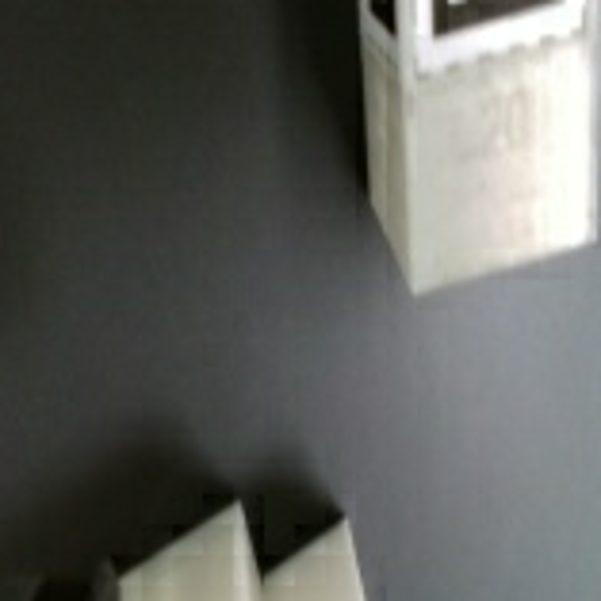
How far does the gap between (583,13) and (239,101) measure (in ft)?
0.194

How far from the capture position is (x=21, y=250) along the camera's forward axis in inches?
4.50

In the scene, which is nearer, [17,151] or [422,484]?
[17,151]

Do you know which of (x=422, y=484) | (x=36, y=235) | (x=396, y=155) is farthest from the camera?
(x=422, y=484)

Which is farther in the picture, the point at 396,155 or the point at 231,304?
the point at 231,304

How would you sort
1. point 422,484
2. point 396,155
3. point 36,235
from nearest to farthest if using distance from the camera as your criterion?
point 396,155
point 36,235
point 422,484

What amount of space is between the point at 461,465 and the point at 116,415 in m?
0.074

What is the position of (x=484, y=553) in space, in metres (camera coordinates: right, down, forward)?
(0.043, 0.033, 0.140)

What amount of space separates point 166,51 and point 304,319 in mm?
39

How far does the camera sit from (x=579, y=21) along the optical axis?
0.279 feet

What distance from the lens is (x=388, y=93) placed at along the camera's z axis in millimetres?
95

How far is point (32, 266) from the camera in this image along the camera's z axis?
115mm

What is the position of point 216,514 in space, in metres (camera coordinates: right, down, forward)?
(-0.018, 0.026, 0.130)

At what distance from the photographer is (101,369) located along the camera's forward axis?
121 millimetres

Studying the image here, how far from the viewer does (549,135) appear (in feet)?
0.289

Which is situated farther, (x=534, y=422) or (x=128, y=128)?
(x=534, y=422)

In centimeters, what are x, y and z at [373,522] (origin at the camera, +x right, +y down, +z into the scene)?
(1.6, 2.8, 13.5)

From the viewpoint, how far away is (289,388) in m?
0.126

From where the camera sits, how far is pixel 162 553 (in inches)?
5.12

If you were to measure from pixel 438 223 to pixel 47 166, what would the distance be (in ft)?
0.230

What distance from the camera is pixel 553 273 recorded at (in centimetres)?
12.7

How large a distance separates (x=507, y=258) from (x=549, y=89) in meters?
0.015

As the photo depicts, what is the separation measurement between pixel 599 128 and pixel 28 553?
127 mm
